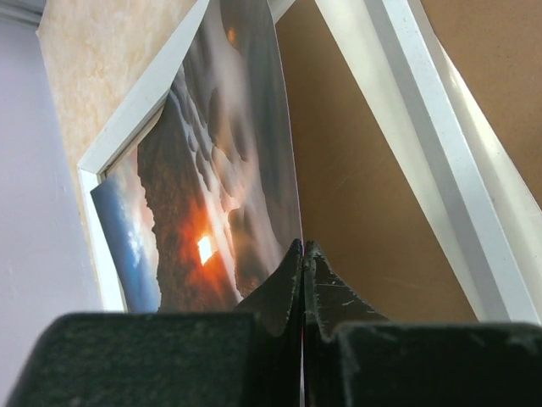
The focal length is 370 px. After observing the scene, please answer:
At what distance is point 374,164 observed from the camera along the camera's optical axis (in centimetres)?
21.3

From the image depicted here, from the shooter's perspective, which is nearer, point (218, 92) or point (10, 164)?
point (218, 92)

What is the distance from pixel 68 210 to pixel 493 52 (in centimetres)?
59.3

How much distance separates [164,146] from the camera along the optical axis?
37.4cm

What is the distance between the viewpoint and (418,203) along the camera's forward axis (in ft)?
0.64

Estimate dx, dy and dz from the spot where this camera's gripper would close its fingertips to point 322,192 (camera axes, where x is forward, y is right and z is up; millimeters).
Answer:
(94, 20, 27)

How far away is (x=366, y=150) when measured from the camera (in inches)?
8.54

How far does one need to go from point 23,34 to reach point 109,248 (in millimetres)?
475

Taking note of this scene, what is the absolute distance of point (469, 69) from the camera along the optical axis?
0.17 meters

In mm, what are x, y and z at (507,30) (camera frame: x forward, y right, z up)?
(161, 111, 82)

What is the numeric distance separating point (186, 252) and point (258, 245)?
0.11 metres

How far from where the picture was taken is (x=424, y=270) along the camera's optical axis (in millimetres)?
195

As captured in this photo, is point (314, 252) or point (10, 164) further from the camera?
point (10, 164)

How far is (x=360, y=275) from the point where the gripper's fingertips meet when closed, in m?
0.09

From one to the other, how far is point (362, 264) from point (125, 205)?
12.75 inches

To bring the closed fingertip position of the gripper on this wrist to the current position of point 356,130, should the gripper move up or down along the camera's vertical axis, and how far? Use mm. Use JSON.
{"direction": "up", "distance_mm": 64}

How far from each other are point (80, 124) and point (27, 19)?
0.29 m

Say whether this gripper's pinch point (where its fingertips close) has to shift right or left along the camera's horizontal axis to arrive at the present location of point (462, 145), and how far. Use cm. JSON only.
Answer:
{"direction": "right", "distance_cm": 6.8}

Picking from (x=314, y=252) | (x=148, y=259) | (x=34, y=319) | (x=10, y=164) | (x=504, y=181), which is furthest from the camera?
(x=10, y=164)

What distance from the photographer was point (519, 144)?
0.16 meters

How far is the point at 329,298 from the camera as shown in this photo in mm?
90

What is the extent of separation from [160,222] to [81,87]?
0.29 m

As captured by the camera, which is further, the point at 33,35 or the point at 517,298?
the point at 33,35

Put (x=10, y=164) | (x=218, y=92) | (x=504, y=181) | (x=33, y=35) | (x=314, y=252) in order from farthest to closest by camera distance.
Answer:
(x=33, y=35)
(x=10, y=164)
(x=218, y=92)
(x=504, y=181)
(x=314, y=252)

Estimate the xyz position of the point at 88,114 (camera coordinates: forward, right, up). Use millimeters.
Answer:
(535, -254, 124)

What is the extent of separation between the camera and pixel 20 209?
0.55 meters

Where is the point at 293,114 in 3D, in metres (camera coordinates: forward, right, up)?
(0.257, 0.016, 0.063)
